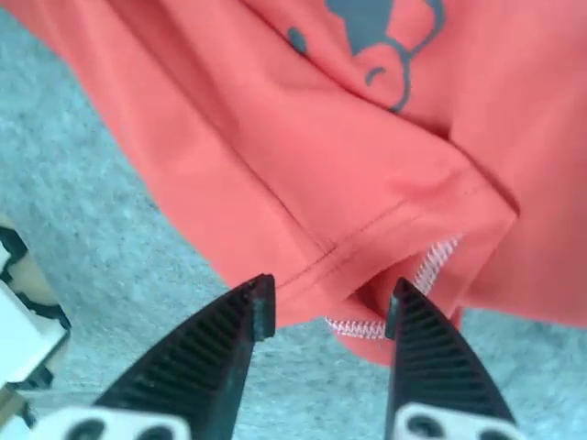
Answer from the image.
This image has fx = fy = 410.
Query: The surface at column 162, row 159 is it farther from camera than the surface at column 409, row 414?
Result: Yes.
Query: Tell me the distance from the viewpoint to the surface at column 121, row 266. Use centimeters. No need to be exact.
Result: 21 centimetres.
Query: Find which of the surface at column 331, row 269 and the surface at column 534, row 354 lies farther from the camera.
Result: The surface at column 534, row 354.
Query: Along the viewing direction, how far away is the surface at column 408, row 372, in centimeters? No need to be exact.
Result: 9 centimetres.
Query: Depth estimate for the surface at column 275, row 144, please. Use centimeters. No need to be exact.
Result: 16 centimetres.
